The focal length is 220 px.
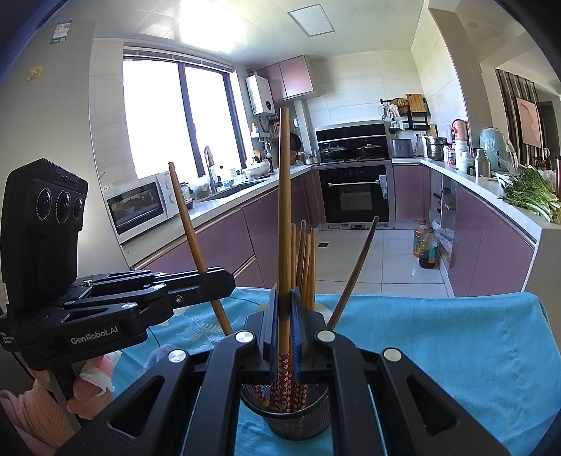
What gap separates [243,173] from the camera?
7.088ft

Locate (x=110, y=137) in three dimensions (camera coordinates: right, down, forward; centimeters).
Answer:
(-102.9, -63.4, 86.7)

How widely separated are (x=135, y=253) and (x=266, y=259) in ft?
3.023

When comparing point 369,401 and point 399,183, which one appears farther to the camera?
point 399,183

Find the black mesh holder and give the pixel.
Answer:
(286, 417)

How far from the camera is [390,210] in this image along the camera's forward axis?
2.132 meters

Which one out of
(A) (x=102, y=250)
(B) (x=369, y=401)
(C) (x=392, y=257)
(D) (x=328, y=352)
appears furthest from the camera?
(C) (x=392, y=257)

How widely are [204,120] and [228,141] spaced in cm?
42.7

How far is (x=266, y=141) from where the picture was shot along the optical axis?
2357 mm

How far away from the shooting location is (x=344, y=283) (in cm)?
158.0

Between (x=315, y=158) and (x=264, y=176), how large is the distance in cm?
84.4

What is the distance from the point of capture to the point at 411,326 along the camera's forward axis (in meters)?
0.261

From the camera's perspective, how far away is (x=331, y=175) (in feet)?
7.391

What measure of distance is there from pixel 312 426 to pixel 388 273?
5.334 ft

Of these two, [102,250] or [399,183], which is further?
[399,183]

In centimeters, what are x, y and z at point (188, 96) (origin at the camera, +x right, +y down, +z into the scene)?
(-85.7, -134.0, 150.3)

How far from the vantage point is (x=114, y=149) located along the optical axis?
35.86 inches

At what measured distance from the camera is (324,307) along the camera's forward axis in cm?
34.4
